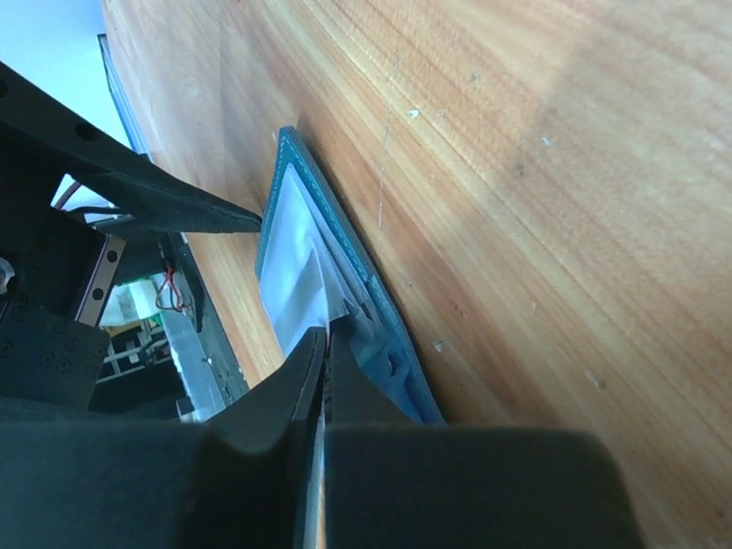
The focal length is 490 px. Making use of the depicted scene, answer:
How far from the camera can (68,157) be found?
0.622ft

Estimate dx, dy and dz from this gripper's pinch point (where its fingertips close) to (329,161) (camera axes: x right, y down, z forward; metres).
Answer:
(0.001, -0.053, 0.000)

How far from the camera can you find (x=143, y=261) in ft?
1.502

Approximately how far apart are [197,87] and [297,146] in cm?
14.3

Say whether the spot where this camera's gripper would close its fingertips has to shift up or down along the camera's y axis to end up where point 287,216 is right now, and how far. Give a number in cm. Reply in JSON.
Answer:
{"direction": "up", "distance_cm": 3.9}

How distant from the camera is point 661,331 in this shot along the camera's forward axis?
0.073 metres

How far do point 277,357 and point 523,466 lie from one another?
0.817 feet

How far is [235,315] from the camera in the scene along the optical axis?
0.339 meters

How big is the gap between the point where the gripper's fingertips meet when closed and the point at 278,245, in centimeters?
5.2

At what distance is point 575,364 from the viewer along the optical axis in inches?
3.47

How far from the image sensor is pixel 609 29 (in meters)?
0.067

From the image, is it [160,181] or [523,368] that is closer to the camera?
[523,368]

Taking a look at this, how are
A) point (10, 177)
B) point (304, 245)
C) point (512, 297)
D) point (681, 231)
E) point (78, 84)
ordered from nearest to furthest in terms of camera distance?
1. point (681, 231)
2. point (512, 297)
3. point (304, 245)
4. point (10, 177)
5. point (78, 84)

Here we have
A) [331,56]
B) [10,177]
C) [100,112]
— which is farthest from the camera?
[100,112]

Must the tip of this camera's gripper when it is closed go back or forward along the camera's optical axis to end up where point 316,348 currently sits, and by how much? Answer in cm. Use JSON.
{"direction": "back", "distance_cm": 2.8}

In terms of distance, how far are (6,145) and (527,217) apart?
20.3 cm

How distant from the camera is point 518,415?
0.347 ft

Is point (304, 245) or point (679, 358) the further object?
point (304, 245)

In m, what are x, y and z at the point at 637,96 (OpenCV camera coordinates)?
(0.036, -0.024, 0.066)

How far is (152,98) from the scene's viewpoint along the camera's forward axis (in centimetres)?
39.1

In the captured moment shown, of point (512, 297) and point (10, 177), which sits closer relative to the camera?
point (512, 297)

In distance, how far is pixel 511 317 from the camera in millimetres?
99

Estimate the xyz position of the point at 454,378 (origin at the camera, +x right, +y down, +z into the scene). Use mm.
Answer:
(22, 26, 123)

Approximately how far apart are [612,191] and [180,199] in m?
0.174

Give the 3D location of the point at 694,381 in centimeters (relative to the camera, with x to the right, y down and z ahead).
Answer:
(4.6, 1.5, 7.0)

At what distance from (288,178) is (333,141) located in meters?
0.025

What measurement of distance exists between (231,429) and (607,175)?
0.067 meters
